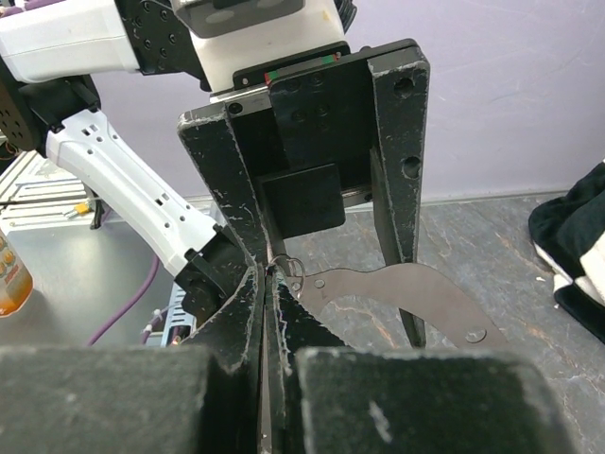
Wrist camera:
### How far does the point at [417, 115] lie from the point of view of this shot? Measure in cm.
Approximately 16.1 cm

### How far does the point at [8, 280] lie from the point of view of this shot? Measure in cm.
Approximately 52.6 cm

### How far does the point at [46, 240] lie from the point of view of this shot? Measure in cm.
Approximately 67.7 cm

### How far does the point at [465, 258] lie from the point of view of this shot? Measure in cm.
Approximately 61.4 cm

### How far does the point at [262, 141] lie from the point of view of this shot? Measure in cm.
Approximately 17.0 cm

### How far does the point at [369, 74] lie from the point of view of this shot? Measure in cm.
Approximately 15.7 cm

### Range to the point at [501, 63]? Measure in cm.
Approximately 65.7 cm

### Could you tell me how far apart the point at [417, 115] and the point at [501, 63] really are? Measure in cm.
Approximately 60.0 cm

